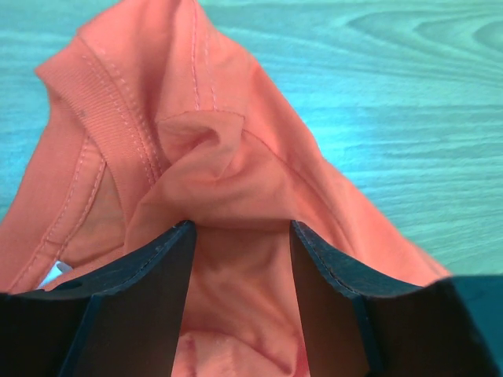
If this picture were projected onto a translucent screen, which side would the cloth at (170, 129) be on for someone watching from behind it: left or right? Right.
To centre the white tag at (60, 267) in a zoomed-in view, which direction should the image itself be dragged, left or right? Right.
